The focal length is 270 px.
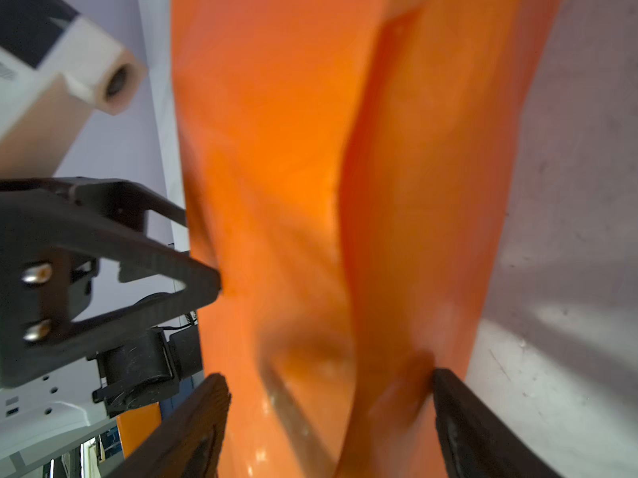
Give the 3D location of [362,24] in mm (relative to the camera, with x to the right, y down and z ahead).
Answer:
(7, -33, 43)

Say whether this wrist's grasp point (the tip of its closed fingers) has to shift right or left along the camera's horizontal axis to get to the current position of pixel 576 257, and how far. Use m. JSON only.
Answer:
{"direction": "right", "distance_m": 0.084}

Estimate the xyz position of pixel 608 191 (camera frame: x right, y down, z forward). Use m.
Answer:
(0.088, -0.014, 0.079)

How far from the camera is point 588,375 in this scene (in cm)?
9.2

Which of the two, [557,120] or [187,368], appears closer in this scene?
[557,120]

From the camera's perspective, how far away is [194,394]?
0.083m

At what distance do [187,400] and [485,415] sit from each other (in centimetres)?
8.3

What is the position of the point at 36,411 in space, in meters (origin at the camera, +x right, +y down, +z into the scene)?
(-0.284, 0.162, 0.280)

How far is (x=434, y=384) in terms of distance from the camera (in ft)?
0.303

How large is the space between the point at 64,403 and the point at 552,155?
0.443 meters

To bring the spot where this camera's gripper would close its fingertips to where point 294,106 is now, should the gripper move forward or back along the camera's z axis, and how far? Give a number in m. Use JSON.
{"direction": "back", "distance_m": 0.043}

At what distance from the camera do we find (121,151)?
21.24 inches

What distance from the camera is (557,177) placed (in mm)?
88

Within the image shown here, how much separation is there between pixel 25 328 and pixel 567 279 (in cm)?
19.5

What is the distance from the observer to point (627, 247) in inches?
3.10

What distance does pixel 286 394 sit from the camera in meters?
0.103

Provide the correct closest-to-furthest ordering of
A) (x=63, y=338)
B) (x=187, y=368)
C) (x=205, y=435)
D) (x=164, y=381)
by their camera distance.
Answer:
(x=205, y=435) < (x=63, y=338) < (x=164, y=381) < (x=187, y=368)

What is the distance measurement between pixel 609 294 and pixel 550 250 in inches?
0.76

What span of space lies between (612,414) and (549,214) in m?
0.066

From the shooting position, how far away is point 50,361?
0.107 metres

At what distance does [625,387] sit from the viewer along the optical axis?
85mm

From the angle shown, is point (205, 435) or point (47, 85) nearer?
point (205, 435)

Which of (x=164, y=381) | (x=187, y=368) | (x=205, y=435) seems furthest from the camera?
(x=187, y=368)

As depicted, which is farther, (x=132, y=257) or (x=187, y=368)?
(x=187, y=368)

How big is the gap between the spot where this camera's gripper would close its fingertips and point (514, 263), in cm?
8.4

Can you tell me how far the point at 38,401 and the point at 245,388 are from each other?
12.22 inches

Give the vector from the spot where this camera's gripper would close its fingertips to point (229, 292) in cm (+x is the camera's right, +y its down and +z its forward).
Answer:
(-4.4, -2.6, 2.9)
